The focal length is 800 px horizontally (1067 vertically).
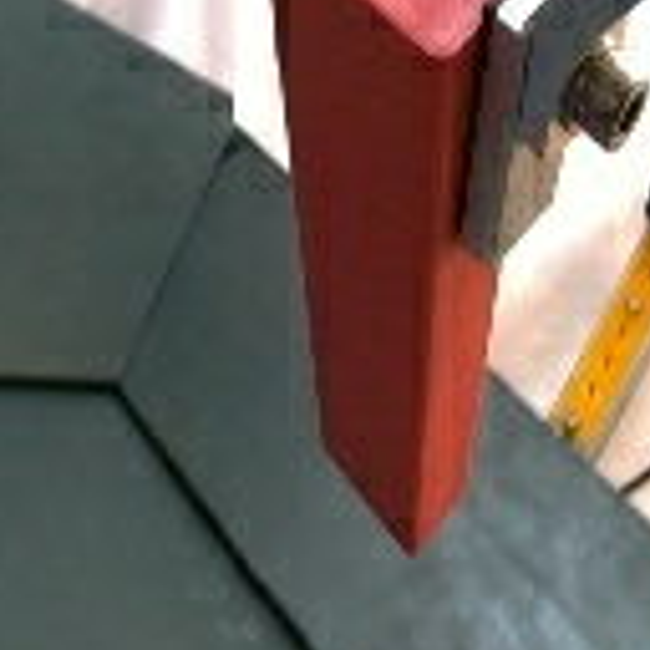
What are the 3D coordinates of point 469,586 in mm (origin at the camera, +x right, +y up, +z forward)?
(90, -121, 492)

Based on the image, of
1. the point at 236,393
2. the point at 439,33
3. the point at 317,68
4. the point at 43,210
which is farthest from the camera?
the point at 236,393

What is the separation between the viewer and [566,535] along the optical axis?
508mm

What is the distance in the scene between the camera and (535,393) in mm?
653

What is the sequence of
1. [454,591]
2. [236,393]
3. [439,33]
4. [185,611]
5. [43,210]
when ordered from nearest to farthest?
[439,33], [185,611], [454,591], [43,210], [236,393]

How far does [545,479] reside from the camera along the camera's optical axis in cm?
52.9

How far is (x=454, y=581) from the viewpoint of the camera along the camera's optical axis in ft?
1.622

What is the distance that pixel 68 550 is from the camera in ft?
1.414

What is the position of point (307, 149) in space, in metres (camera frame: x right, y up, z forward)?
(-0.003, 0.025, 0.152)

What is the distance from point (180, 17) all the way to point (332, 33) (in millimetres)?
817

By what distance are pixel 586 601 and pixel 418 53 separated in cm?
43.3

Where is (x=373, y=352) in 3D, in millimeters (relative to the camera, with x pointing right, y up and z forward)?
(11, -4, 174)

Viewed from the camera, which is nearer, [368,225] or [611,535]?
[368,225]

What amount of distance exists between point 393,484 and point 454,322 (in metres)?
0.058

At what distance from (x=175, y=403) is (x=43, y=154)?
0.509 ft

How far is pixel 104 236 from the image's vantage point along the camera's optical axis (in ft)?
1.881

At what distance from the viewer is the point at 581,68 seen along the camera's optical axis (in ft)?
0.355

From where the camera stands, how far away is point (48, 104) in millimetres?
541

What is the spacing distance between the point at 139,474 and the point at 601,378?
13.24 inches

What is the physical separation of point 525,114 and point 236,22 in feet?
2.554

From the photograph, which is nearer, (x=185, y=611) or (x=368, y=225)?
(x=368, y=225)

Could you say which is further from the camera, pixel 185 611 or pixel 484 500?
pixel 484 500

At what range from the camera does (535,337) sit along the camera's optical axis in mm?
656
